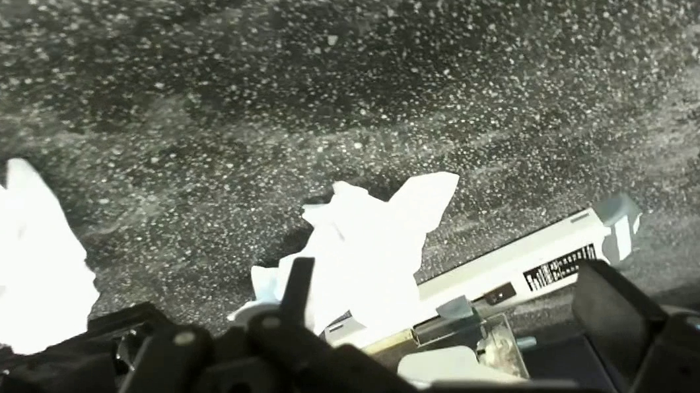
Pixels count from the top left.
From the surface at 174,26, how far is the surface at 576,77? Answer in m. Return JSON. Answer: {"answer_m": 0.237}
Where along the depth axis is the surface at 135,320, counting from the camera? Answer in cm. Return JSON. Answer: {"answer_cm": 37.3}
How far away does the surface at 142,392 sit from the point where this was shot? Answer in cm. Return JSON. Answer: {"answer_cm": 8.9}
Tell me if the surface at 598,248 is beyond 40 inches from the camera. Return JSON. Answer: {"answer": false}
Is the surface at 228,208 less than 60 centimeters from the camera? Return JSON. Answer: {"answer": true}
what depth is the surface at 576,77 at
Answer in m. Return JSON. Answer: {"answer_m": 0.305}
